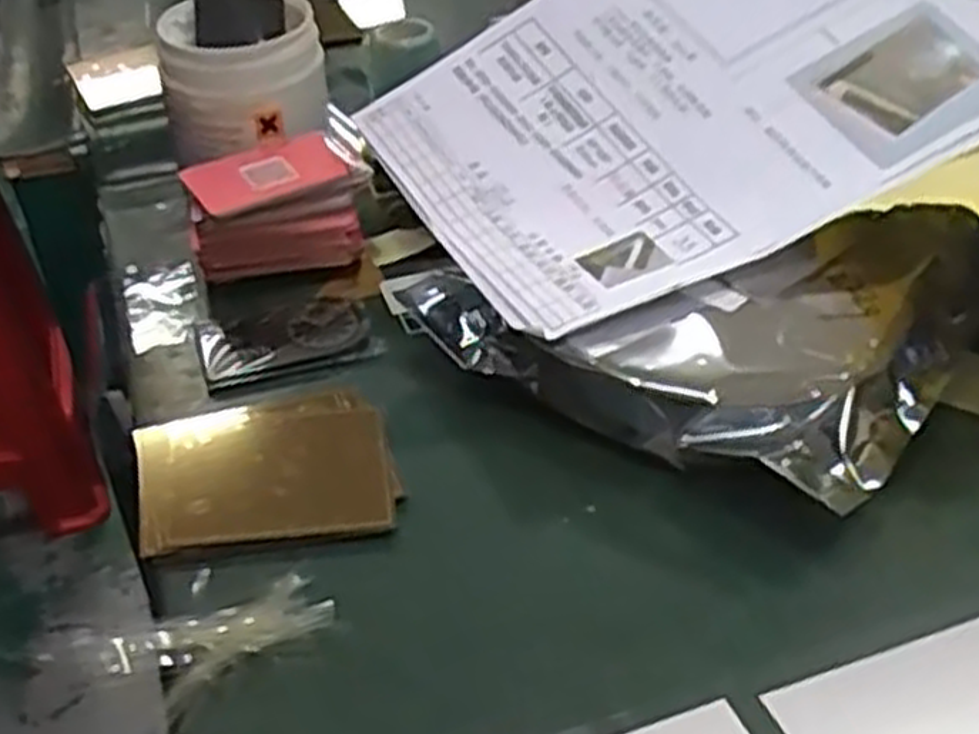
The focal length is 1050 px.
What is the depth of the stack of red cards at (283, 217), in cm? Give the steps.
Edge pixels: (190, 214), (362, 182)
Physical span ~ 9.8 cm
Span in pixels = sqrt((362 - 190)**2 + (214 - 182)**2) = 175 px
Distance = focal length * physical span / span in pixels = 1050 * 9.8 / 175 = 58.8 cm
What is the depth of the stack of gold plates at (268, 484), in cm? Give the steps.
Edge pixels: (137, 487), (393, 460)
Physical span ~ 11.6 cm
Span in pixels = sqrt((393 - 137)**2 + (487 - 460)**2) = 257 px
Distance = focal length * physical span / span in pixels = 1050 * 11.6 / 257 = 47.4 cm
